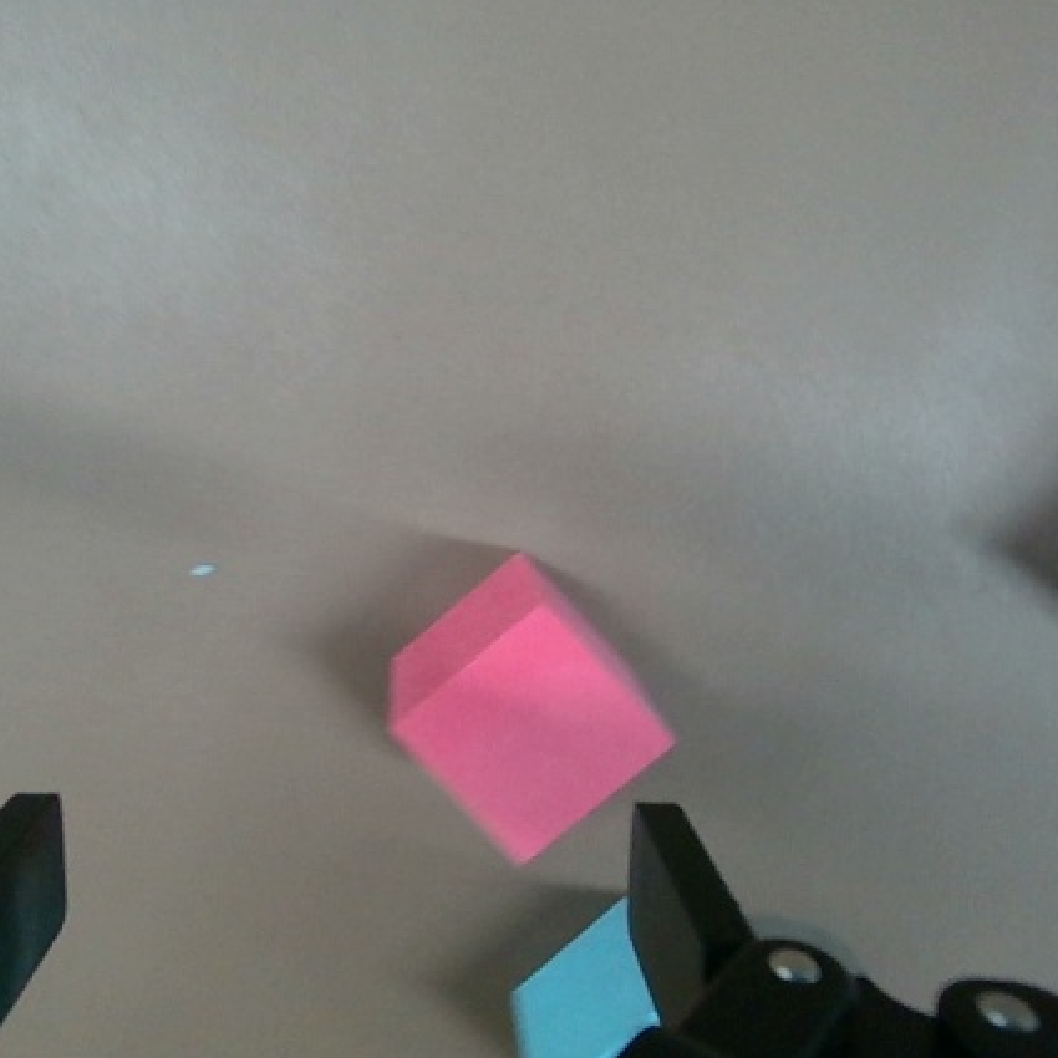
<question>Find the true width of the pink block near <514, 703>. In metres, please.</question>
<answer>around 0.064 m</answer>
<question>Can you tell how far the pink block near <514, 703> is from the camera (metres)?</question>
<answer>around 0.281 m</answer>
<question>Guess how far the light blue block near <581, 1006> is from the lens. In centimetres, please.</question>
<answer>around 32.3 cm</answer>
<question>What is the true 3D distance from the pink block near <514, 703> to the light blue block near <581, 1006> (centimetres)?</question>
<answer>around 12.3 cm</answer>
